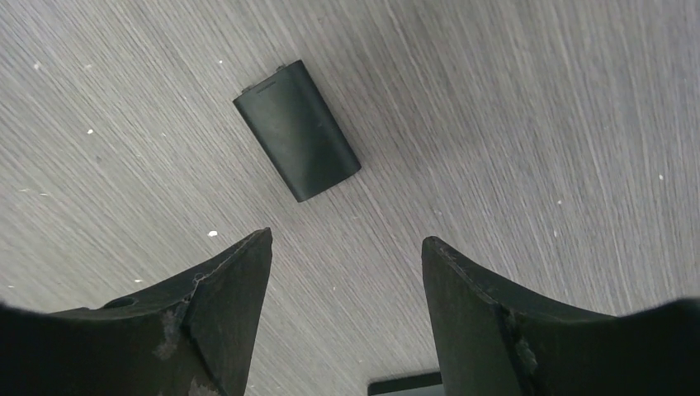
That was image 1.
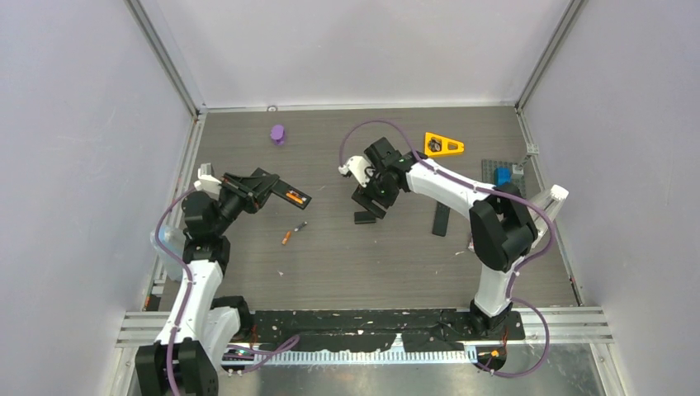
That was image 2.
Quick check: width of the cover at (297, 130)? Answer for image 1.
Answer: Roughly 0.038 metres
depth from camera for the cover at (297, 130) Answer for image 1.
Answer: Roughly 0.177 metres
